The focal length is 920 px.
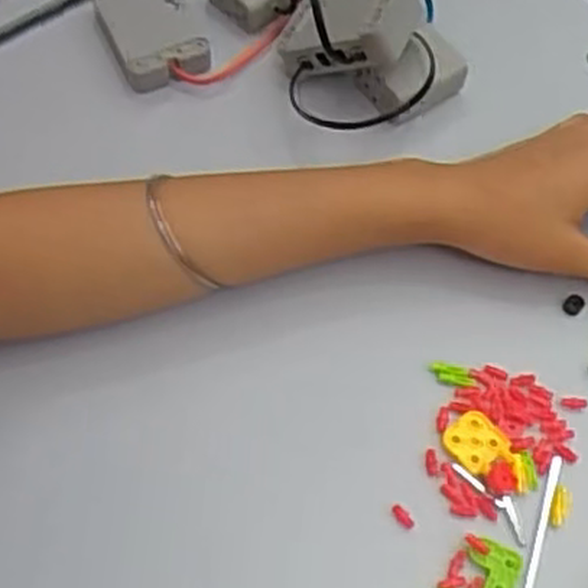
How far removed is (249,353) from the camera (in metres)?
0.46

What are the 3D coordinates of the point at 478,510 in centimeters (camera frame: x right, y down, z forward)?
(8.7, 10.1, 43.0)

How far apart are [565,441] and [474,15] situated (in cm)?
30.6

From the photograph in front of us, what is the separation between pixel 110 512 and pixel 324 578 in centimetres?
10.6

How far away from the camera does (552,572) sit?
41.7cm

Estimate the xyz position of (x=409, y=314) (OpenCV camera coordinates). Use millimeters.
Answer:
(60, 10, 474)

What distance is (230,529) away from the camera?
0.44m

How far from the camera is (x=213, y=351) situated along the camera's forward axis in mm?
461

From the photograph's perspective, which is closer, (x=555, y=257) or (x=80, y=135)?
(x=555, y=257)

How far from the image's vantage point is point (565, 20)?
58.2 centimetres

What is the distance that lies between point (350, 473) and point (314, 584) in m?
0.05

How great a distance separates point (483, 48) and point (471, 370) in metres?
0.26

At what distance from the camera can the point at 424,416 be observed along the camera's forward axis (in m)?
0.45

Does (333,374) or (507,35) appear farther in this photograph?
(507,35)

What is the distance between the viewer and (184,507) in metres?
0.44

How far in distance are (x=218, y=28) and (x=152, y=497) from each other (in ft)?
0.96

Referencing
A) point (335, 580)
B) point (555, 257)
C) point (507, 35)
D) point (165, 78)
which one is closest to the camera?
point (335, 580)

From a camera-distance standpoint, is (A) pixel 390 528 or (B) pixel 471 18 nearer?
(A) pixel 390 528

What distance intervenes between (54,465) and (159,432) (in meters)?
0.05

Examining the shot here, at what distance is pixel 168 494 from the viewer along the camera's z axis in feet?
1.46

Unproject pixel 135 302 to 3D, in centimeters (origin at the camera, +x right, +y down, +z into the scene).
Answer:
(-7.6, 0.4, 44.1)

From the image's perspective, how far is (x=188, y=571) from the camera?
43.2 cm

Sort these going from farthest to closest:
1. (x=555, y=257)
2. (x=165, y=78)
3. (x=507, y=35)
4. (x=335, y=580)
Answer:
(x=507, y=35) > (x=165, y=78) > (x=555, y=257) > (x=335, y=580)
